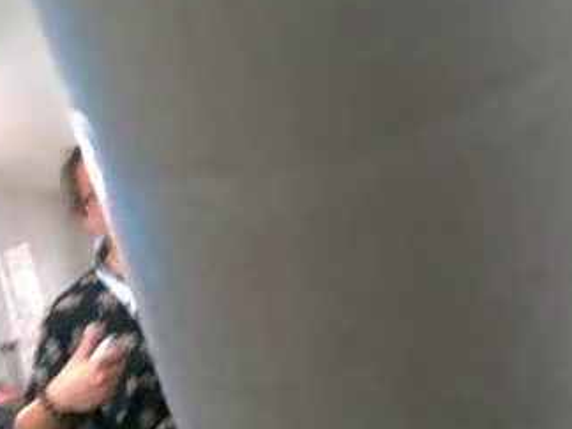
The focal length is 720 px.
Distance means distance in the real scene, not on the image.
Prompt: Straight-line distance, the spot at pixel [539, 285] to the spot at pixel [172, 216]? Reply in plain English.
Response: Taking depth into account, the spot at pixel [539, 285] and the spot at pixel [172, 216] are 3.2 cm apart.

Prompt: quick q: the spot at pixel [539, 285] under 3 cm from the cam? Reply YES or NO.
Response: NO

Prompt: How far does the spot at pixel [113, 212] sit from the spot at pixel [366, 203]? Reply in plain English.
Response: The real-world distance between the spot at pixel [366, 203] and the spot at pixel [113, 212] is approximately 2.6 cm.

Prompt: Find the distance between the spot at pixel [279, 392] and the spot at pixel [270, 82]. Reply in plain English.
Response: Measured point to point, the spot at pixel [279, 392] and the spot at pixel [270, 82] are 2.7 cm apart.

